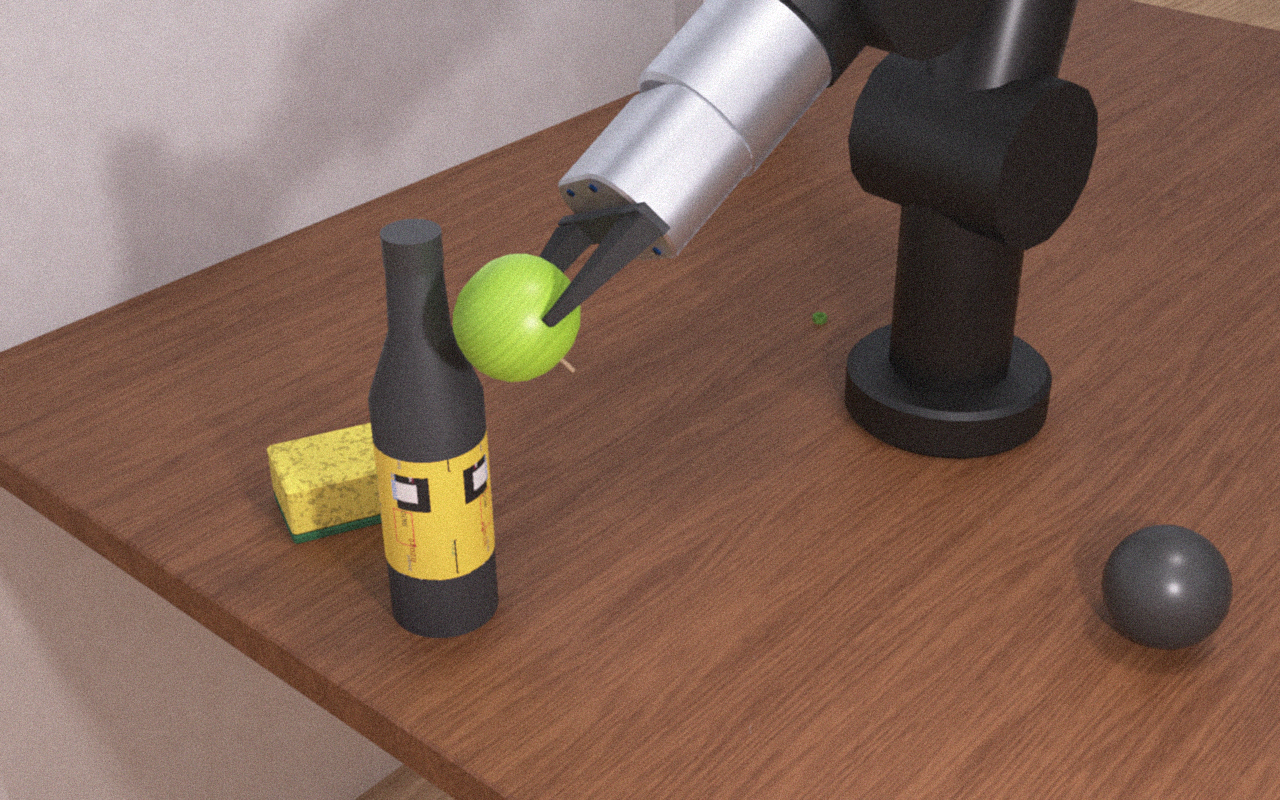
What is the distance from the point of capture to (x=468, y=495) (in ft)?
2.71

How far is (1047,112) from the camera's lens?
0.91 meters

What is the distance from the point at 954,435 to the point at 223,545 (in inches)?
17.99

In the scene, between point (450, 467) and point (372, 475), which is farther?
point (372, 475)

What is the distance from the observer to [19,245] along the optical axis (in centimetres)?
113.1

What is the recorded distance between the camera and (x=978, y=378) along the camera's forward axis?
1014mm

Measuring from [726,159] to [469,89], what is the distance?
28.36 inches

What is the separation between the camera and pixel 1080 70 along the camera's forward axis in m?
1.64

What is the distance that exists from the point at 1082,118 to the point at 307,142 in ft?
2.13

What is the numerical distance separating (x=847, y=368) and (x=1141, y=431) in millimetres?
197

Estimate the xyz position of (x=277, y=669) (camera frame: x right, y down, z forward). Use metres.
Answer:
(-0.202, 0.150, 0.877)

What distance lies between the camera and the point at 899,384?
1.03 meters

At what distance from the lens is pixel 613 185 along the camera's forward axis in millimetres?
733

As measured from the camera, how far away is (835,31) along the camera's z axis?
0.77 m

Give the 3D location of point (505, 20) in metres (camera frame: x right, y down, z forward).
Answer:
(-0.122, -0.344, 1.427)

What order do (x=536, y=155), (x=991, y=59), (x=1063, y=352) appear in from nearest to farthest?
(x=991, y=59) < (x=1063, y=352) < (x=536, y=155)

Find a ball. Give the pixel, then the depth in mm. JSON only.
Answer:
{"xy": [1167, 587], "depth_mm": 812}

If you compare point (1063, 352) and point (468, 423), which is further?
point (1063, 352)

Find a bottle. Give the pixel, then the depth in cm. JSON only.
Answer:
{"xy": [430, 448], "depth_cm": 80.2}
